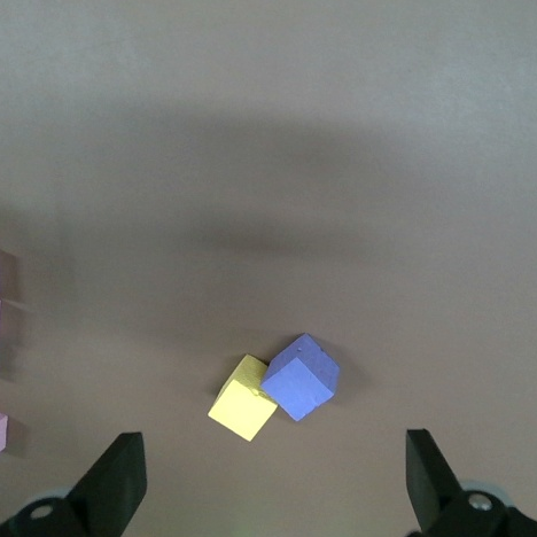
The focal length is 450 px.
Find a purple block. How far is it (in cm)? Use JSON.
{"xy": [301, 376], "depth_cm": 47.1}
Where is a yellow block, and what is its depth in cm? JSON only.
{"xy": [242, 409], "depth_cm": 49.8}
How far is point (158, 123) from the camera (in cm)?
46.7
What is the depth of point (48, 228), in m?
0.53
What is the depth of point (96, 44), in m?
0.45
